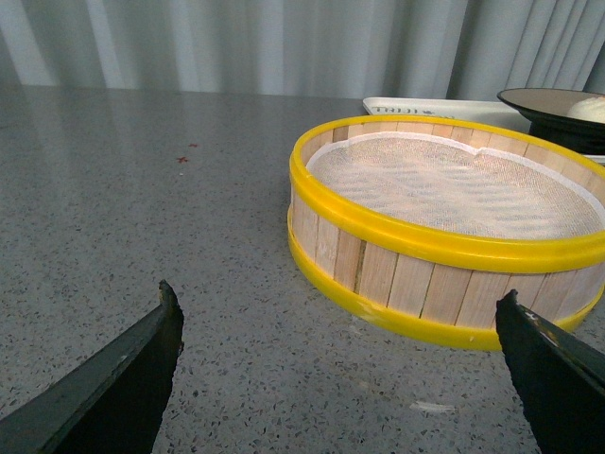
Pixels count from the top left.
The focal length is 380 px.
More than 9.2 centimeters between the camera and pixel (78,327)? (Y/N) Y.
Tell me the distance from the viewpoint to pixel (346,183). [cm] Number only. 30.6
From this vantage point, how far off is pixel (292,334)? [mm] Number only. 205
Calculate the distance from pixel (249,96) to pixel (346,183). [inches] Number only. 17.9
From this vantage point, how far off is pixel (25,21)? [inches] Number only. 25.0
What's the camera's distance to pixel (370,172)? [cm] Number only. 32.9
